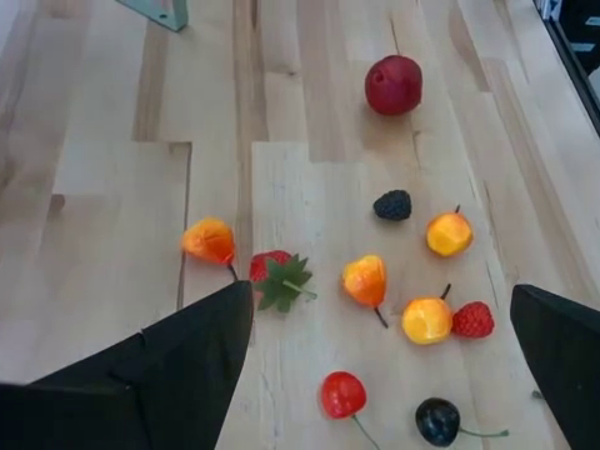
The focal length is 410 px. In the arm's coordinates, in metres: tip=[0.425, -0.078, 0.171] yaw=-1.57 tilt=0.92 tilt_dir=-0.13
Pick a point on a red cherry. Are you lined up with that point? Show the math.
Red cherry: pixel (341, 386)
Spot straight below the gripper: (326, 394)
Error right in the image ≈ 0.008 m
Error up in the image ≈ 0.004 m
Image right, in the arm's axes = (cos(yaw), sin(yaw)) = (cos(-1.57), sin(-1.57)) = (0.001, -1.000)
Image up, in the arm's axes = (-sin(yaw), cos(yaw)) = (1.000, 0.001)
Move = error right × image right + error up × image up = 0.008 × (0.001, -1.000) + 0.004 × (1.000, 0.001) = (0.004, -0.008) m
Goal = tip + move = (0.425, -0.078) + (0.004, -0.008) = (0.429, -0.086) m
Distance to move = √(0.004² + (-0.008)²) = 0.009 m
Lined up (within 0.02 m)? 0.009 < 0.02, so yes
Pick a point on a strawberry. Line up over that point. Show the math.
Strawberry: pixel (473, 320)
Spot straight below the gripper: (326, 394)
Error right in the image ≈ 0.091 m
Error up in the image ≈ 0.046 m
Image right, in the arm's axes = (cos(yaw), sin(yaw)) = (cos(-1.57), sin(-1.57)) = (0.001, -1.000)
Image up, in the arm's axes = (-sin(yaw), cos(yaw)) = (1.000, 0.001)
Move = error right × image right + error up × image up = 0.091 × (0.001, -1.000) + 0.046 × (1.000, 0.001) = (0.046, -0.091) m
Goal = tip + move = (0.425, -0.078) + (0.046, -0.091) = (0.471, -0.169) m
Distance to move = √(0.046² + (-0.091)²) = 0.102 m
Already lined up (within 0.02 m)? 0.102 ≥ 0.02, so no
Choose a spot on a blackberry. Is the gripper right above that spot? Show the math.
Blackberry: pixel (391, 205)
Spot straight below the gripper: (326, 394)
Error right in the image ≈ 0.041 m
Error up in the image ≈ 0.125 m
Image right, in the arm's axes = (cos(yaw), sin(yaw)) = (cos(-1.57), sin(-1.57)) = (0.001, -1.000)
Image up, in the arm's axes = (-sin(yaw), cos(yaw)) = (1.000, 0.001)
Move = error right × image right + error up × image up = 0.041 × (0.001, -1.000) + 0.125 × (1.000, 0.001) = (0.125, -0.041) m
Goal = tip + move = (0.425, -0.078) + (0.125, -0.041) = (0.550, -0.119) m
Distance to move = √(0.125² + (-0.041)²) = 0.132 m
Lined up (within 0.02 m)? 0.132 ≥ 0.02, so no
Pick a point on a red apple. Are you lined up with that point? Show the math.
Red apple: pixel (395, 74)
Spot straight below the gripper: (326, 394)
Error right in the image ≈ 0.041 m
Error up in the image ≈ 0.223 m
Image right, in the arm's axes = (cos(yaw), sin(yaw)) = (cos(-1.57), sin(-1.57)) = (0.001, -1.000)
Image up, in the arm's axes = (-sin(yaw), cos(yaw)) = (1.000, 0.001)
Move = error right × image right + error up × image up = 0.041 × (0.001, -1.000) + 0.223 × (1.000, 0.001) = (0.223, -0.041) m
Goal = tip + move = (0.425, -0.078) + (0.223, -0.041) = (0.648, -0.119) m
Distance to move = √(0.223² + (-0.041)²) = 0.227 m
Lined up (within 0.02 m)? 0.227 ≥ 0.02, so no
